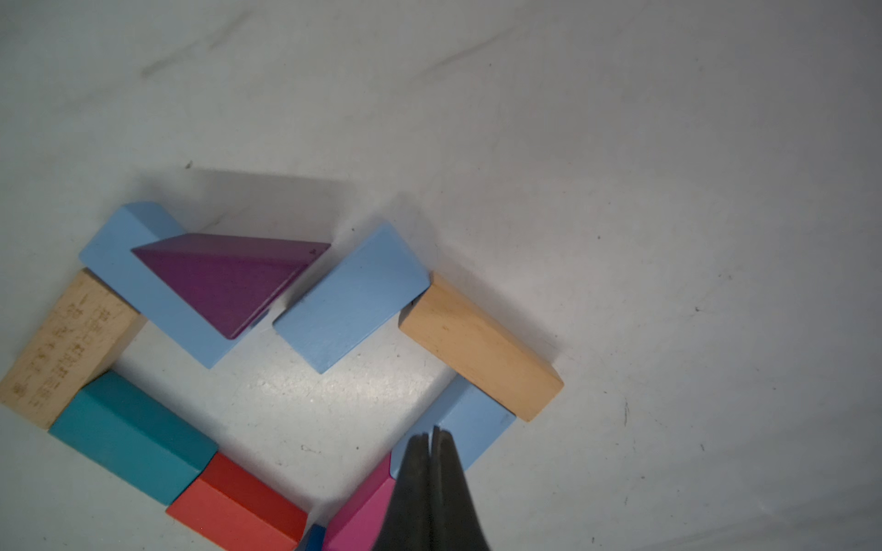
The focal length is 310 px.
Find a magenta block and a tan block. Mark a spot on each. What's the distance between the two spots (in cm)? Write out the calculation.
Magenta block: at (363, 506), depth ≈ 15.2 cm
Tan block: at (482, 347), depth ≈ 13.0 cm
Gap in the image plane ≈ 9.5 cm
Depth gap = 15.2 − 13.0 = 2.2 cm
Straight-line distance = √(gap in the image plane² + depth gap²) = √(9.5² + 2.2²) = 9.8 cm
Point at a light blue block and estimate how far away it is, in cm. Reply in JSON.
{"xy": [477, 419], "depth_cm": 14.1}
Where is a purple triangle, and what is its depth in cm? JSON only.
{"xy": [224, 279], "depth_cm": 10.3}
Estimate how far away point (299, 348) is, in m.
0.126
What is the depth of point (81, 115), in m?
0.115
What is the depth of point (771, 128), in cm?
12.7
